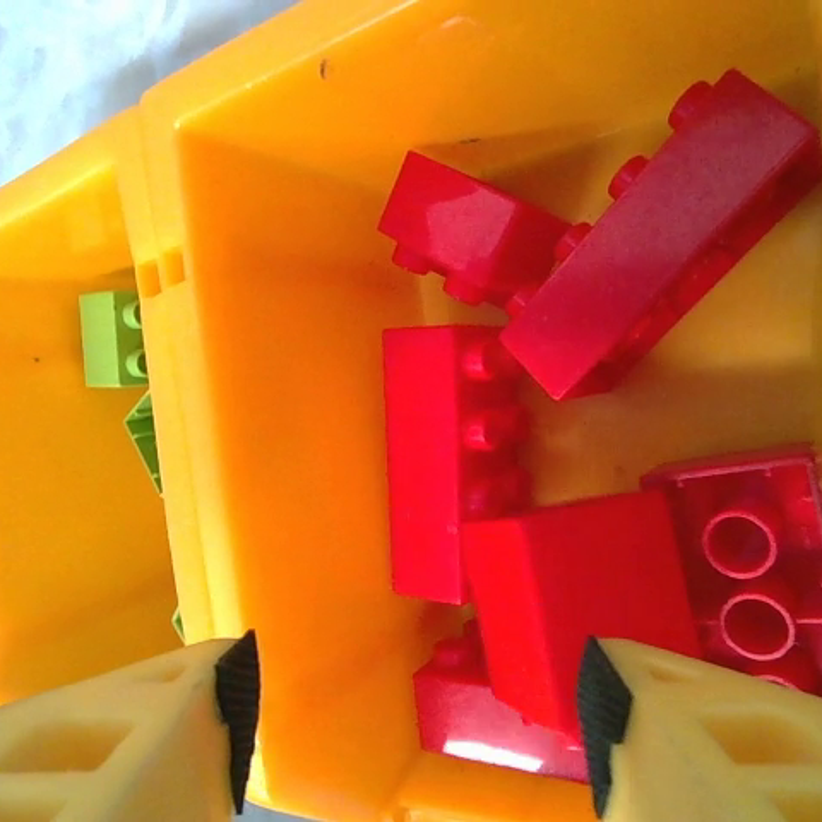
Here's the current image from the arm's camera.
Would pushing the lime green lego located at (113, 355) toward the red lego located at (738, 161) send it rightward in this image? Yes.
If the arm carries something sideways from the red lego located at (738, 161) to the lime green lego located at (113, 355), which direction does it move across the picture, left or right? Left.
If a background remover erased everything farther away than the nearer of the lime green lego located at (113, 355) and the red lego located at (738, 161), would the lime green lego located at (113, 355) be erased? Yes.
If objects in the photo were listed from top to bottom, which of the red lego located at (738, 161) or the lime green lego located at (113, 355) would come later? The lime green lego.
